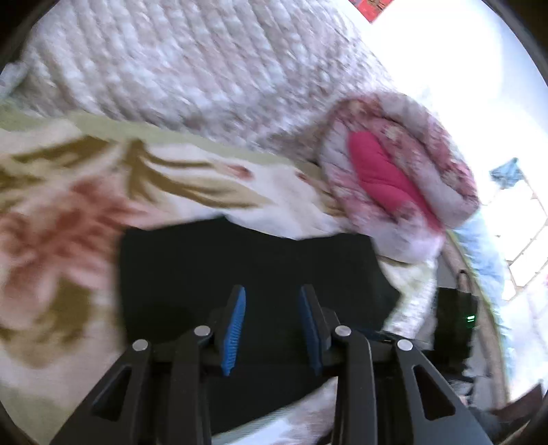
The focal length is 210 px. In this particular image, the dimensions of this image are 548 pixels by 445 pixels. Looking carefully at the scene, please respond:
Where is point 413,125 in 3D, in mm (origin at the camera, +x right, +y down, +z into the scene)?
(303, -232, 324)

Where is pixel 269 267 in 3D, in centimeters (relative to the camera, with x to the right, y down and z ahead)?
(-0.1, 3.5, 22.4)

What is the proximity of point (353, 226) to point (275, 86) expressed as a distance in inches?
13.12

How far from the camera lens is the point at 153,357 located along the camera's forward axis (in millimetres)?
61

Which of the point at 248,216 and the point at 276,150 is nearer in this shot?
the point at 248,216

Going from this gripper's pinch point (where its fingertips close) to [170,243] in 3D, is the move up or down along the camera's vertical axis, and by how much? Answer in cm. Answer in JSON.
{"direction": "up", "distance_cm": 2.7}

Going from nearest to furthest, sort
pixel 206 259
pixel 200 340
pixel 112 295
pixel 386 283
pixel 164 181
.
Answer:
pixel 200 340 < pixel 112 295 < pixel 206 259 < pixel 164 181 < pixel 386 283

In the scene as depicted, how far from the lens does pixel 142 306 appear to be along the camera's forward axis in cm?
13.3

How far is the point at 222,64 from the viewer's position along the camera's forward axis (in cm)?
28.3

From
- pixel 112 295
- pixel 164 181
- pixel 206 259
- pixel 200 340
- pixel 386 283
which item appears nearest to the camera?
pixel 200 340

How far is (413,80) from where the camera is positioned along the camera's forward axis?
0.588m

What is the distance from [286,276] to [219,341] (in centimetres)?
16.4

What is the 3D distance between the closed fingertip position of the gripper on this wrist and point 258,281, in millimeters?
77

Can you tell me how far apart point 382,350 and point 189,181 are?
26.7cm

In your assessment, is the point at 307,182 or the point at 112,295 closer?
the point at 112,295

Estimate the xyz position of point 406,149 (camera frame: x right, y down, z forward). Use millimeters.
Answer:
(288, -180, 352)

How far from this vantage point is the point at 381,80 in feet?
1.385

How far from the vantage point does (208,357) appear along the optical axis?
65mm

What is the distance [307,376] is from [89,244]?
230mm

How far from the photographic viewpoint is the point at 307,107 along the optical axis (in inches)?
16.53

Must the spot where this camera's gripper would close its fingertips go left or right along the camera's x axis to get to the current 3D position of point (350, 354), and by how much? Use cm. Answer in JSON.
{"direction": "right", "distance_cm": 2.8}

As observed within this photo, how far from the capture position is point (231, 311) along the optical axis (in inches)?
3.46

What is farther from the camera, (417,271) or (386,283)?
(417,271)

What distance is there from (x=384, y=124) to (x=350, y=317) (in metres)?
0.416

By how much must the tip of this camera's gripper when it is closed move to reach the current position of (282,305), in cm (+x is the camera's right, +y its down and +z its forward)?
(1.2, 3.6, 7.3)

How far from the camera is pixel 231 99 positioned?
0.329 meters

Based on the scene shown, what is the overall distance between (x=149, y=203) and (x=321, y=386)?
10.43 inches
